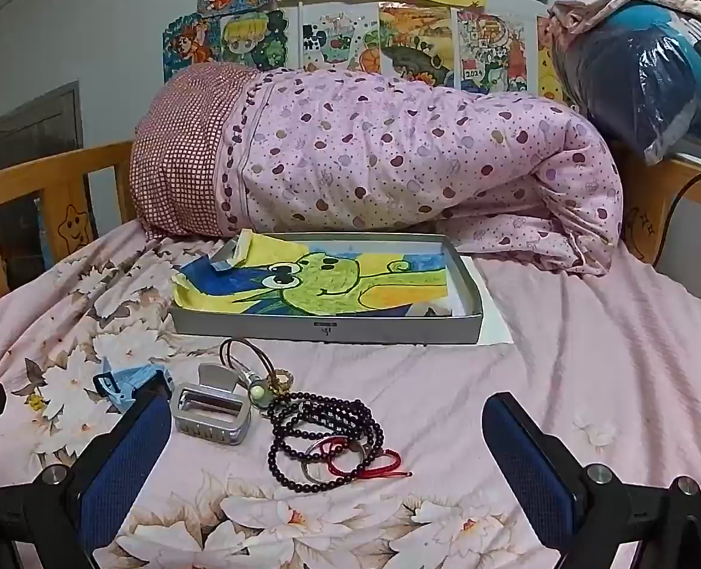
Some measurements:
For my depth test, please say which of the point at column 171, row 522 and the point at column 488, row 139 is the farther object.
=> the point at column 488, row 139
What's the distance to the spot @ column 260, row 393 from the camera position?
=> 295 millimetres
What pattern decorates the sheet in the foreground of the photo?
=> The sheet in the foreground is decorated with a floral pattern.
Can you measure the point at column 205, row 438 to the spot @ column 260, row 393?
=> 62 millimetres
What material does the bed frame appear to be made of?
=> The bed frame appears to be made of wood.
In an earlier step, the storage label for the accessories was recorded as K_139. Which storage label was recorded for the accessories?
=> The label was K_139.
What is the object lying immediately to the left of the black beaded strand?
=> It is a grey hair claw clip.
